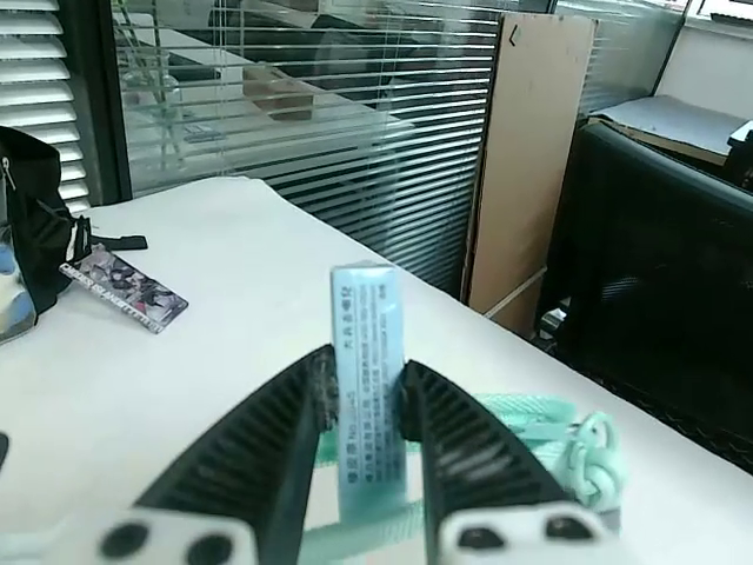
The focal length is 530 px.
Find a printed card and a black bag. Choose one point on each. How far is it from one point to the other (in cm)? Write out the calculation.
Printed card: at (125, 290), depth ≈ 47.0 cm
Black bag: at (30, 234), depth ≈ 41.2 cm
Difference across the image ≈ 6.3 cm
Depth difference = 47.0 − 41.2 = 5.8 cm
Total distance = √(difference across the image² + depth difference²) = √(6.3² + 5.8²) = 8.6 cm
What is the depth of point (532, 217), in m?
1.295
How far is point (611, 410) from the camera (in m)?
0.463
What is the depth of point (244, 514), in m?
0.080
